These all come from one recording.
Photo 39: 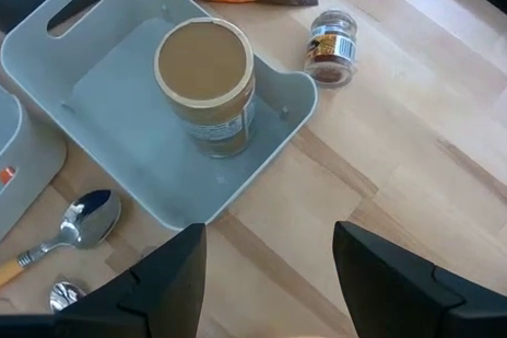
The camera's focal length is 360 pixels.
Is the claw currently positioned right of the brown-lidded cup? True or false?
true

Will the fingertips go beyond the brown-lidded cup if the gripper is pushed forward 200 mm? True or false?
true

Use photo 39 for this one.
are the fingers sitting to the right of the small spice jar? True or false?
false

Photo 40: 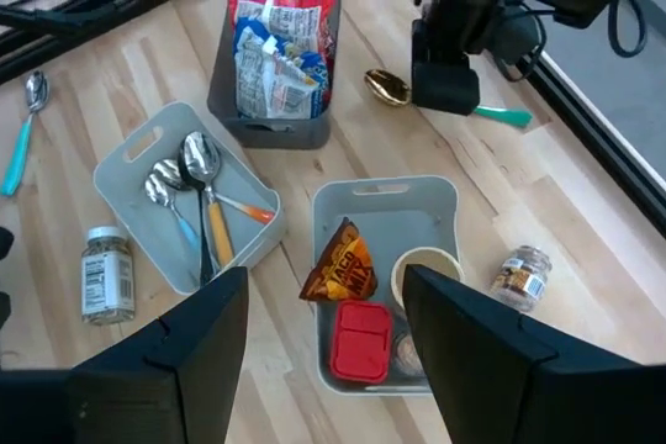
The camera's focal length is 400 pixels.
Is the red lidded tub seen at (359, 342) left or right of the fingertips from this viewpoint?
right

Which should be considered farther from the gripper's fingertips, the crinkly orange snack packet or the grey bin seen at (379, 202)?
the grey bin

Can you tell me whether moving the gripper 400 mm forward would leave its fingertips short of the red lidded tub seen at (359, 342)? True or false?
false

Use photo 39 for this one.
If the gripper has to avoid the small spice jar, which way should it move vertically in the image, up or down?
down

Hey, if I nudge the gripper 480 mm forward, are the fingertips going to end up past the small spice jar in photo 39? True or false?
true

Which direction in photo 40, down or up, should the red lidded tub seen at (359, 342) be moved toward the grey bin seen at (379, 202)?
up

